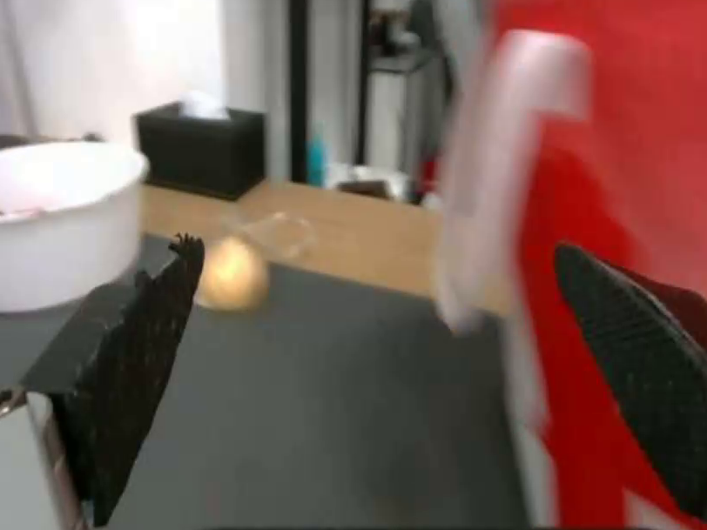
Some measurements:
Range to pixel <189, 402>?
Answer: It's roughly 14.8 inches from the lens.
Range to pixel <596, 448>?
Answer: It's roughly 6.8 inches from the lens.
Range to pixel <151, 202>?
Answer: It's roughly 27.8 inches from the lens.
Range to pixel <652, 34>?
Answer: It's roughly 5.0 inches from the lens.
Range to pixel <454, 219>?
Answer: It's roughly 8.3 inches from the lens.
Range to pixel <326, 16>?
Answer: It's roughly 43.3 inches from the lens.
